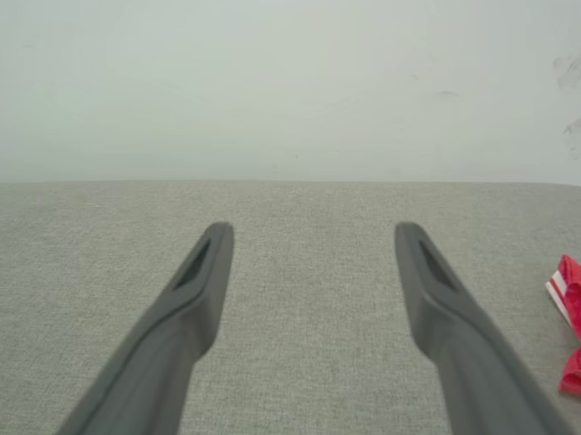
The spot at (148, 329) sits 7.6 cm from the camera.
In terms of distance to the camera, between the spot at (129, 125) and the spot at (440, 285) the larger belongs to the spot at (129, 125).
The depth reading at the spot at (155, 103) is 66.5 cm.
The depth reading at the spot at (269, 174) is 70.3 cm.
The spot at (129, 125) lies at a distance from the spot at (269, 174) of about 24.5 cm.
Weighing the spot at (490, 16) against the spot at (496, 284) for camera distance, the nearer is the spot at (496, 284).
